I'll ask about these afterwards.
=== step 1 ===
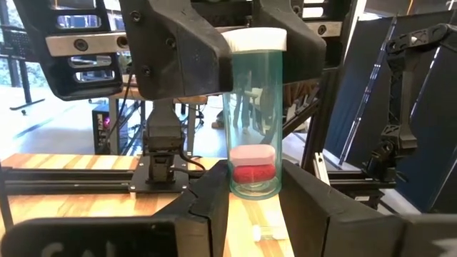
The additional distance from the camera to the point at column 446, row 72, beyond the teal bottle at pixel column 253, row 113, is 6.3 ft.
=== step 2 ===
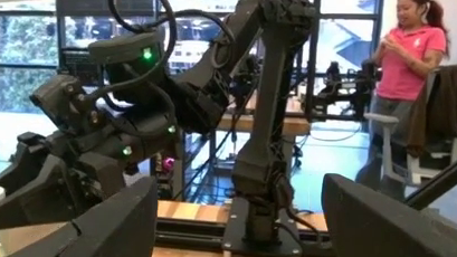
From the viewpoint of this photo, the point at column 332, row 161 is 11.8 ft away.
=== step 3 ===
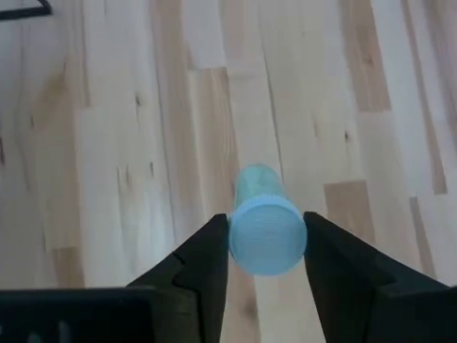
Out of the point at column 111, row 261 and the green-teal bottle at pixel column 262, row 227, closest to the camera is the green-teal bottle at pixel column 262, row 227.
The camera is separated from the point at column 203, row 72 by 1.1 ft.
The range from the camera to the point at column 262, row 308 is 1.0 ft.
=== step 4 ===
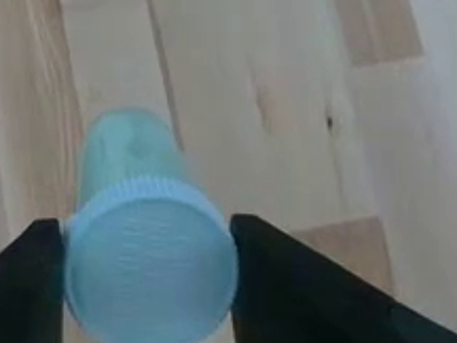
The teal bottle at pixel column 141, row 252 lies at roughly 0.3 ft from the camera.
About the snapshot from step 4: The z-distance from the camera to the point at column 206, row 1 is 1.2 ft.
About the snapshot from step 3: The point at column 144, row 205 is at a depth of 1.1 ft.
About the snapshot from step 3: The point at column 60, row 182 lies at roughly 1.1 ft from the camera.
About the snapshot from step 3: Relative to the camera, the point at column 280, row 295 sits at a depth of 1.0 ft.
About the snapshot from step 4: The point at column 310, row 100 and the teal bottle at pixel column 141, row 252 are 0.9 ft apart.
